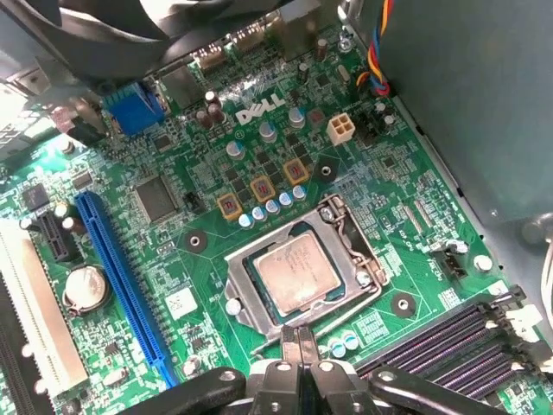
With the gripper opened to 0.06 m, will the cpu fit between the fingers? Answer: Yes.
